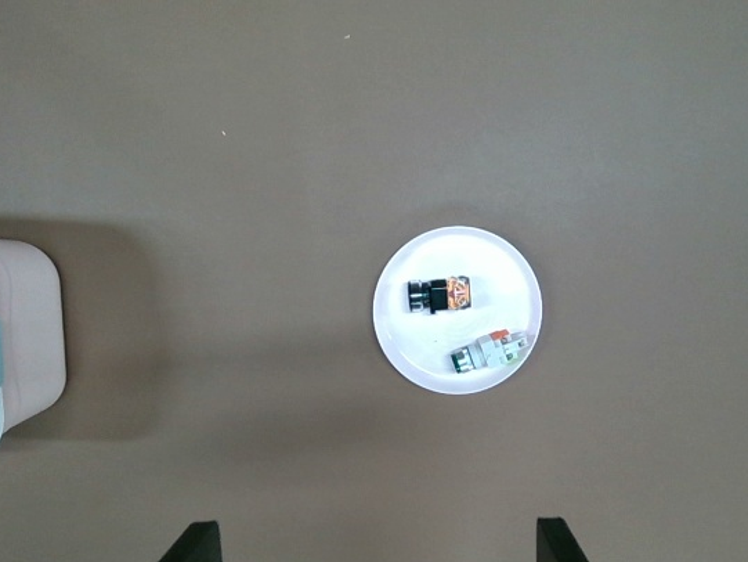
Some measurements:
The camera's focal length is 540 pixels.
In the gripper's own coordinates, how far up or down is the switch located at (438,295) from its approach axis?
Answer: Up: 0.053 m
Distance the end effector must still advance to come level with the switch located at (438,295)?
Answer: 0.417 m
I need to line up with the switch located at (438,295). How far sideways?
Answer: Right: 0.042 m
